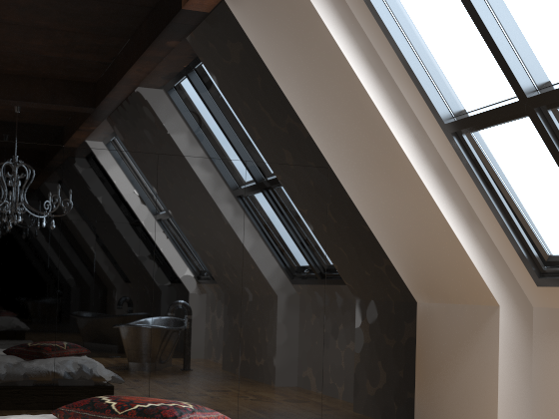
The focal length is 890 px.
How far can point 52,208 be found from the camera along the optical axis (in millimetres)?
5998

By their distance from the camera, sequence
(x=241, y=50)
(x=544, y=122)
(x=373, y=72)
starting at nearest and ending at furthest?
1. (x=544, y=122)
2. (x=373, y=72)
3. (x=241, y=50)

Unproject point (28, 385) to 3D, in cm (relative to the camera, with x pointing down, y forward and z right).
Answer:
(118, 585, -169)

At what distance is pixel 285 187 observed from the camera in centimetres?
662

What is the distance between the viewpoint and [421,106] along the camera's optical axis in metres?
5.69

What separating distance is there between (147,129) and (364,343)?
2302 mm

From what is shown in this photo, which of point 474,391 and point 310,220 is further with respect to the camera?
point 310,220

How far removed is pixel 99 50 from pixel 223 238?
159cm

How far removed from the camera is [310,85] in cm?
625

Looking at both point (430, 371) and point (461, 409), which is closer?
point (461, 409)

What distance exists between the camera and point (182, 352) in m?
6.24

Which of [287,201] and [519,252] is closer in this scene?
[519,252]

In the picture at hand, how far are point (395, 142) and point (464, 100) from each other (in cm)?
57

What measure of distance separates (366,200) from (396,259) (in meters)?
0.55

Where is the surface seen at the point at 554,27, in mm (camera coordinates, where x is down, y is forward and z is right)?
(-893, 4448, 1351)

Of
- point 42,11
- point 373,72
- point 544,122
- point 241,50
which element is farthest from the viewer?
point 241,50

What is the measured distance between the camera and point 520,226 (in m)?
5.65

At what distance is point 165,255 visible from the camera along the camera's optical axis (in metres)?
6.25

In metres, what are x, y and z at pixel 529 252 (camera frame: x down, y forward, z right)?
(0.28, 5.70, 1.59)

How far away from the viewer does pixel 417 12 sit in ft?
17.3

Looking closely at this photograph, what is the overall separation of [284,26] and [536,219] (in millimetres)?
2093

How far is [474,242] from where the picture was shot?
5888 mm

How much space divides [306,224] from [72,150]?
1.81m
